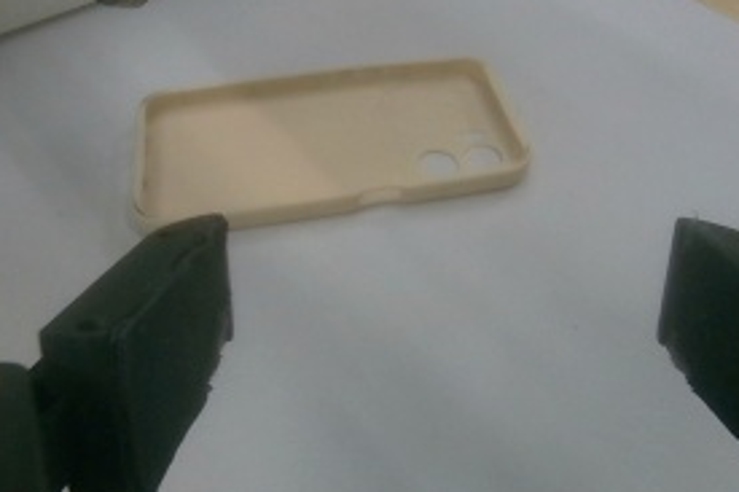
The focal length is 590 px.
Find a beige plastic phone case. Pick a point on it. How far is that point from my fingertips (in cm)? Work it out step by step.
Where the fingertips would meet: at (440, 240), depth ~ 11.2 cm
Beige plastic phone case: at (267, 151), depth ~ 26.1 cm
Forward = object depth - fingertip depth = 26.1 - 11.2 = 14.9 cm
Right of the fingertips ~ -6.6 cm
Down from the fingertips ~ -3.1 cm
Distance = sqrt(forward**2 + right**2 + down**2) = sqrt(14.9**2 + (-6.6)**2 + (-3.1)**2) = 16.6 cm
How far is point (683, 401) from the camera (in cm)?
19.6
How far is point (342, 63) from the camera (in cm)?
30.4
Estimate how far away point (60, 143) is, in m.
0.26
